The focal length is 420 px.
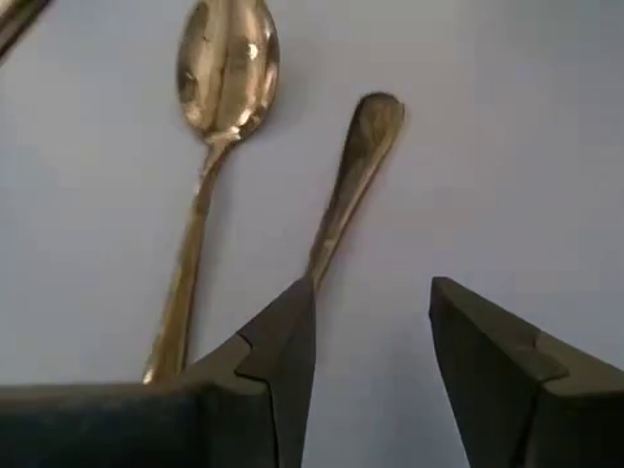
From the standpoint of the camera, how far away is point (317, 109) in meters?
0.174

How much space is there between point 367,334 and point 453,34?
13.9cm

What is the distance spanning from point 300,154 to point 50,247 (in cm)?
9.9

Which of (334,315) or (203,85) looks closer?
(334,315)

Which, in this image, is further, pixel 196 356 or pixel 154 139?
pixel 154 139

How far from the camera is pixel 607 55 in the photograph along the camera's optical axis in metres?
0.169

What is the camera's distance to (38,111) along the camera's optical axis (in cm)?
19.3

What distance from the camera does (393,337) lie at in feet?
0.423

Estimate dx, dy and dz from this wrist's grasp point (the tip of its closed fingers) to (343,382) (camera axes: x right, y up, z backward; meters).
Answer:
(-0.005, -0.026, -0.016)

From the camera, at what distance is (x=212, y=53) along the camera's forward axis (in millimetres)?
169

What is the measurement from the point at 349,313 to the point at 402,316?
0.017 meters

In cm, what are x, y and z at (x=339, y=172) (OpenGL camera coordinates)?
(1.0, 2.3, -15.7)

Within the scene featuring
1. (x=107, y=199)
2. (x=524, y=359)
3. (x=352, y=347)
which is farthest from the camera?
(x=107, y=199)

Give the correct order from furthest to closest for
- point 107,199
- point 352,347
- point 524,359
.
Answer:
point 107,199
point 352,347
point 524,359

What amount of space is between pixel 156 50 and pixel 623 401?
0.718ft

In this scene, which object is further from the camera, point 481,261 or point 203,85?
point 203,85

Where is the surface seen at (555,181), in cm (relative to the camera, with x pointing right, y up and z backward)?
(8.6, 1.9, -14.6)

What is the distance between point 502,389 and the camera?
0.068 meters

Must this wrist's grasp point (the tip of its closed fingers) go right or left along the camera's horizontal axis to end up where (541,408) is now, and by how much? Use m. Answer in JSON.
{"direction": "right", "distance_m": 0.017}

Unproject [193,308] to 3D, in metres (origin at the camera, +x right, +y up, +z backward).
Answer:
(-0.039, -0.024, -0.141)

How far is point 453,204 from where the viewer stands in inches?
5.77

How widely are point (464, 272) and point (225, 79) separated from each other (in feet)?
0.379

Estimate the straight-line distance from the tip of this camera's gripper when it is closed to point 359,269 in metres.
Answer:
0.032

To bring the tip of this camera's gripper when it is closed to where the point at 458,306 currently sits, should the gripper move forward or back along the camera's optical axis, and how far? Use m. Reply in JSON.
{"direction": "back", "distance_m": 0.023}

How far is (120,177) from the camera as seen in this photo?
0.170 metres

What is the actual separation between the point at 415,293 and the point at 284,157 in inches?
2.82

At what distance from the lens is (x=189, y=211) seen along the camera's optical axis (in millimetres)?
158
